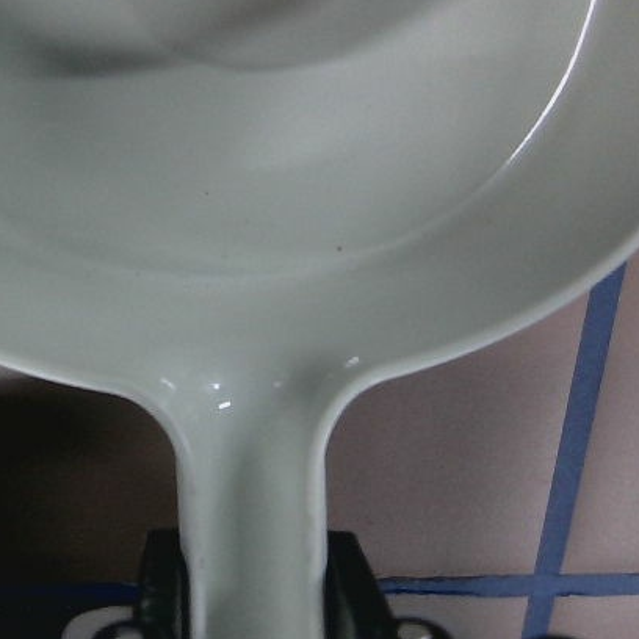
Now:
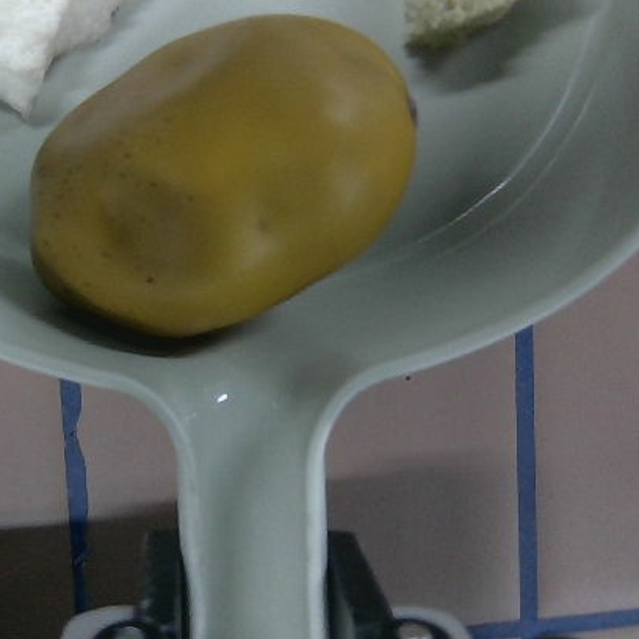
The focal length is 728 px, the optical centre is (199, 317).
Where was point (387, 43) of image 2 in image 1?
out of view
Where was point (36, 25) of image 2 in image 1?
out of view
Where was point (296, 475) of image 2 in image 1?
moved
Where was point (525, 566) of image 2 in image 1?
[556, 504]
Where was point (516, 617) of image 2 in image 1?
[529, 571]
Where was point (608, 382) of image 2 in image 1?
out of view
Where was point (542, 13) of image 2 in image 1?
out of view
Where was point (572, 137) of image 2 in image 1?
out of view
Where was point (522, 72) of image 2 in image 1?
out of view
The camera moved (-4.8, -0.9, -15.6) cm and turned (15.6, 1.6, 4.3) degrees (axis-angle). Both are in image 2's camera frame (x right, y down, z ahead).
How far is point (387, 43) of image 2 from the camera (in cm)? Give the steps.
Same point in image 1: out of view, so can't triangulate
Depth ≈ 19.7 cm
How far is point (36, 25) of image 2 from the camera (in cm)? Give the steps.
Same point in image 1: out of view, so can't triangulate
Depth ≈ 18.9 cm
